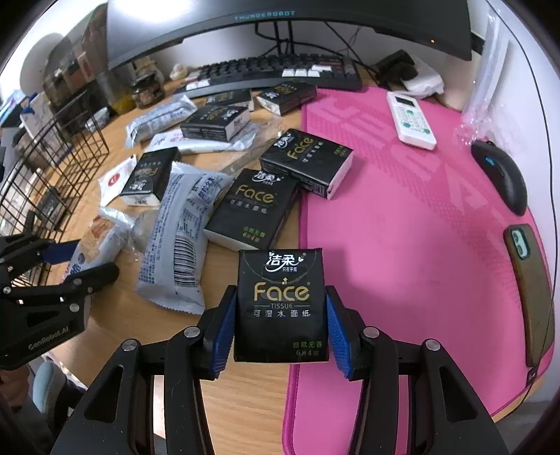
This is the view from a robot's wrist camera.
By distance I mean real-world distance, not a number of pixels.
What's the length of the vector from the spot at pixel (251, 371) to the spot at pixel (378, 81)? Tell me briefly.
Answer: Roughly 453 mm in a straight line.
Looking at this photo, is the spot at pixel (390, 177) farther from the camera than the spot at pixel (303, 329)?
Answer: yes
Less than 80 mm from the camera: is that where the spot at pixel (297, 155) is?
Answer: no
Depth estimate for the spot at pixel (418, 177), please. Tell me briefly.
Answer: Somewhere near 169 mm.
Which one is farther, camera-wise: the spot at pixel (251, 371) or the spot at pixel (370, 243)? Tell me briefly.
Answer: The spot at pixel (370, 243), I'd say.
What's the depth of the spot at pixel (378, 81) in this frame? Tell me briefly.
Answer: About 289 mm.
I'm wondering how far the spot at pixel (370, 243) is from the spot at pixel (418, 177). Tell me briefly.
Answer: Straight line: 95 mm.
